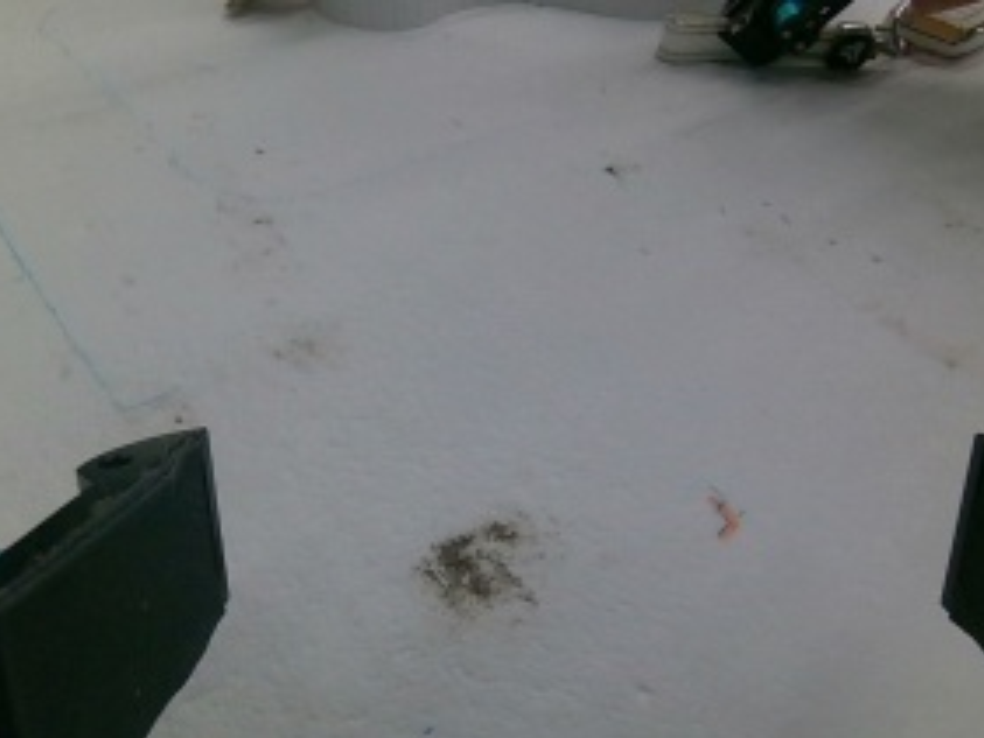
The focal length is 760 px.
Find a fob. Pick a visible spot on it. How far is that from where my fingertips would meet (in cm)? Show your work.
Where the fingertips would meet: pixel (577, 462), depth ≈ 11.2 cm
Fob: pixel (768, 40), depth ≈ 31.3 cm
Ahead = object depth − fingertip depth = 31.3 − 11.2 = 20.1 cm
Right of the fingertips ≈ 9.9 cm
Down from the fingertips ≈ -16.3 cm
Straight-line distance = √(ahead² + right² + down²) = √(20.1² + 9.9² + (-16.3)²) = 27.7 cm
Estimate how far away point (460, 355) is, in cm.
19.1
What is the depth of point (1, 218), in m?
0.209
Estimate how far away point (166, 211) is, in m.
0.218
